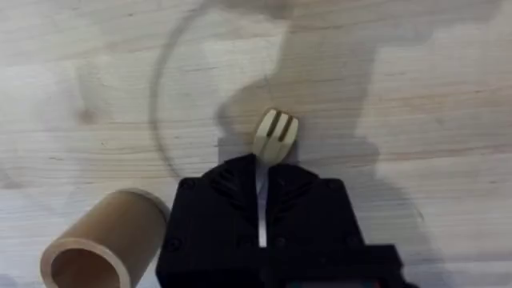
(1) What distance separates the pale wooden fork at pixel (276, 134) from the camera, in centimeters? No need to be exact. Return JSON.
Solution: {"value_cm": 20}
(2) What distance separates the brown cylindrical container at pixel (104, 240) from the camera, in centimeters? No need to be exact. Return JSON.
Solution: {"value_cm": 18}
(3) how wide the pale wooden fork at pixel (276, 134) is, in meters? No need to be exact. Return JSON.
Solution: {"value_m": 0.03}
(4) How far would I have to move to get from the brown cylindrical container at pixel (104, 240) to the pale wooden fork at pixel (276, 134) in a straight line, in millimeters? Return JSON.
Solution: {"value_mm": 126}
